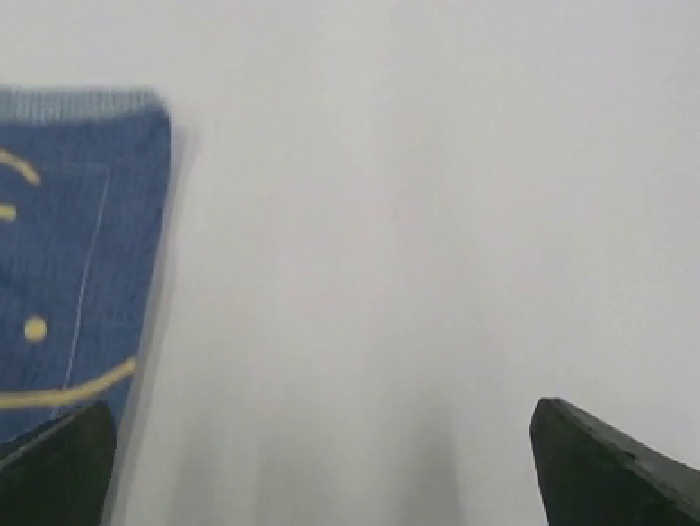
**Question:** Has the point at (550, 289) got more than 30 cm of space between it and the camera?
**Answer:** No.

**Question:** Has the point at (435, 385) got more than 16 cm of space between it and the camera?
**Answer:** Yes.

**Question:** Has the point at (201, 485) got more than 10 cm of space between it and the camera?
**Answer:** Yes.

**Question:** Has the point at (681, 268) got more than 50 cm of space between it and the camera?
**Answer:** No.

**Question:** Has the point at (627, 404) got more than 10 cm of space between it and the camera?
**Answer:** Yes.

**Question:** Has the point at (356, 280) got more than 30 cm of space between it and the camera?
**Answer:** No.

